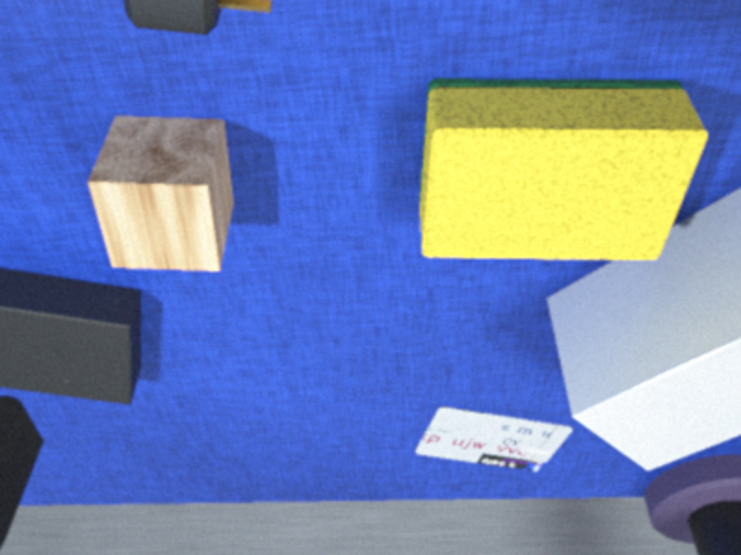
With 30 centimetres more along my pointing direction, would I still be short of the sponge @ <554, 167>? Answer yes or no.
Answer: no
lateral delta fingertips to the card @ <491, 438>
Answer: 7.9 centimetres to the right
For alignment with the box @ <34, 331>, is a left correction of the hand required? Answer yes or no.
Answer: yes
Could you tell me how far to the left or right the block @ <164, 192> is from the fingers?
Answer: 7.9 centimetres to the left
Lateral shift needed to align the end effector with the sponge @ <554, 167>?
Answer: 6.5 centimetres to the right
